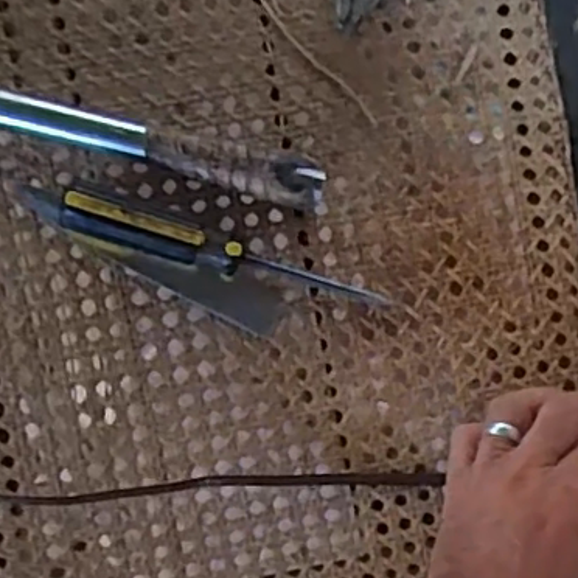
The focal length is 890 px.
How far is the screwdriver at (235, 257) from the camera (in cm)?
43.8
